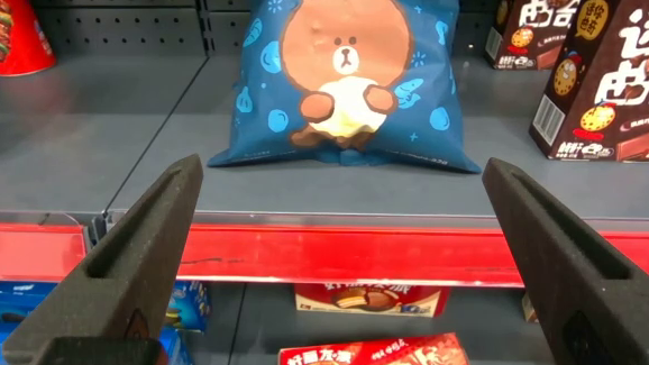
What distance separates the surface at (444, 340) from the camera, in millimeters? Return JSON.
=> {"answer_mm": 492}
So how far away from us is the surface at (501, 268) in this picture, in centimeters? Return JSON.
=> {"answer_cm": 24.5}
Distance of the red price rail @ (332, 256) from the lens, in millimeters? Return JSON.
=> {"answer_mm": 245}
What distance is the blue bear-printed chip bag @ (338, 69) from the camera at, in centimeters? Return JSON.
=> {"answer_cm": 23.7}
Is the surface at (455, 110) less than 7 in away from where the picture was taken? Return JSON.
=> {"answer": false}
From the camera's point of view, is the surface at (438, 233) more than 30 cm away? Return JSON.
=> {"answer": false}
